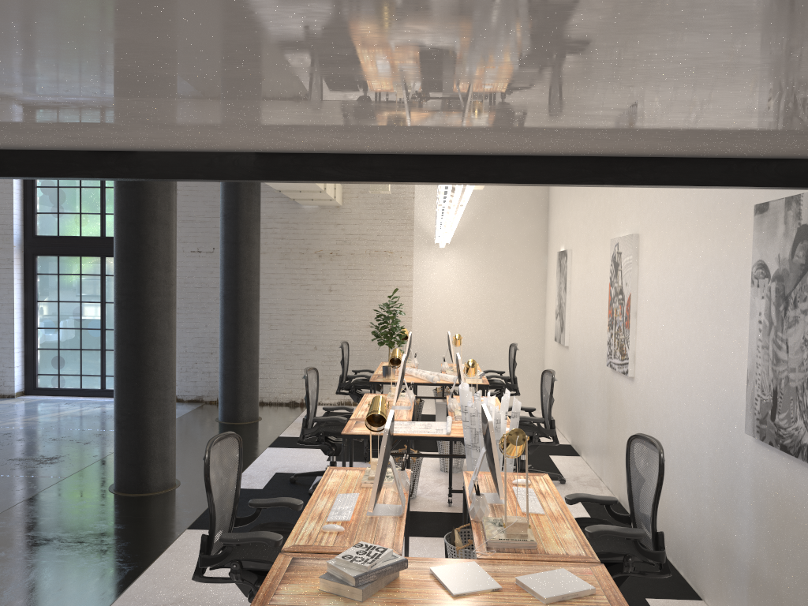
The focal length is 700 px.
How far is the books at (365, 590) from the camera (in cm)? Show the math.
Opposite edges: (319, 578), (399, 576)
Real size: about 31.1 cm
Apparent size = sqrt((399 - 319)^2 + (578 - 576)^2) = 80 px
Distance from the camera = focal length * real size / apparent size = 700 * 31.1 / 80 = 272.1 cm
